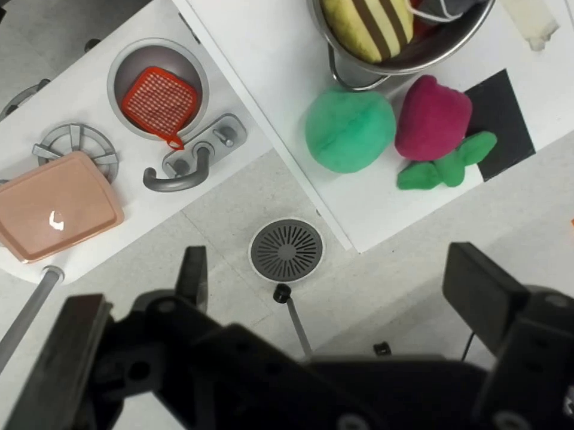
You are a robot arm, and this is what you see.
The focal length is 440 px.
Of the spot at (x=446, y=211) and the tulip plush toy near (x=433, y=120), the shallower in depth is the tulip plush toy near (x=433, y=120).
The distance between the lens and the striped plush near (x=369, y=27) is 0.30 m.
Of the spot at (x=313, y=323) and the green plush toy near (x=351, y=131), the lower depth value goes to the green plush toy near (x=351, y=131).
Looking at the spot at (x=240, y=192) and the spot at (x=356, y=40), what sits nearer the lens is the spot at (x=356, y=40).
